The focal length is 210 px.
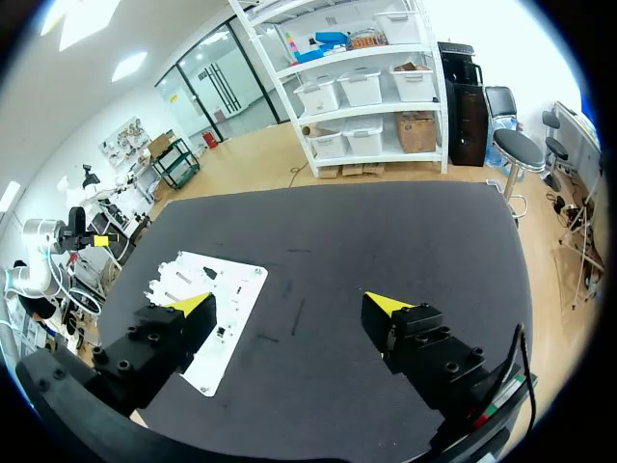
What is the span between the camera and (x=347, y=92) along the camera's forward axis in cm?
108.4

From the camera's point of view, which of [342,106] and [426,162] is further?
[426,162]

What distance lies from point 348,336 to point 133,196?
4.04 metres

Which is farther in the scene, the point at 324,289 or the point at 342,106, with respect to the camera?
the point at 342,106

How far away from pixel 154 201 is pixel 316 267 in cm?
391.2

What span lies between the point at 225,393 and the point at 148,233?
75.0 cm

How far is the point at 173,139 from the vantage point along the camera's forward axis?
2.85 meters

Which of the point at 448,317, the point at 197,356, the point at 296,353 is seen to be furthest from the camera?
the point at 197,356

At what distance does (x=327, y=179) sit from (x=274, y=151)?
1.00m

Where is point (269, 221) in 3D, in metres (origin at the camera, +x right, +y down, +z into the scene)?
(-0.062, -0.009, 0.455)

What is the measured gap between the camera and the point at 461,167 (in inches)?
43.85

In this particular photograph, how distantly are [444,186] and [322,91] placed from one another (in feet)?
3.66

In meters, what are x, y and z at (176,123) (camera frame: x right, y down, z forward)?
(-2.499, -2.109, 3.317)

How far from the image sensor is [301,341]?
0.26 meters

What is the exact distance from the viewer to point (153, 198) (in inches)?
119.26

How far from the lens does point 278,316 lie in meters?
0.30

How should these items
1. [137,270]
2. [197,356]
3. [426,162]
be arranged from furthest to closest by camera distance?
1. [426,162]
2. [137,270]
3. [197,356]

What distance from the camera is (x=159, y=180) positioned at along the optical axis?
116.78 inches

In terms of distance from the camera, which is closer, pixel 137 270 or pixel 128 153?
pixel 137 270

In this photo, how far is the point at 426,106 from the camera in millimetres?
910

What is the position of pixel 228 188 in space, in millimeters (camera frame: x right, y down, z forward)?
(-768, -409, 2151)

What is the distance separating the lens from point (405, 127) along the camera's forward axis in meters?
1.12

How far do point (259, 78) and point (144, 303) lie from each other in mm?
3203
